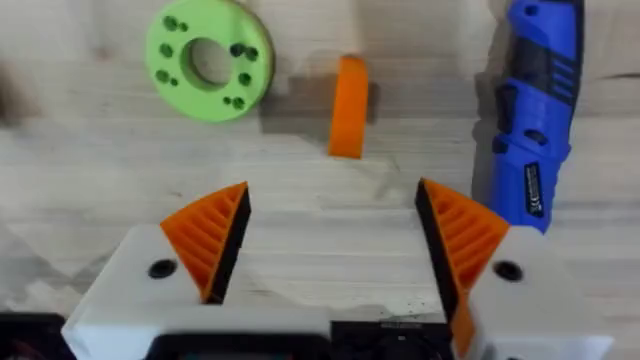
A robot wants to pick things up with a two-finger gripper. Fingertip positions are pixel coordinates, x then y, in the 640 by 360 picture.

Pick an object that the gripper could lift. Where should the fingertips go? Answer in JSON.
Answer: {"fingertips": [[316, 104], [381, 113]]}

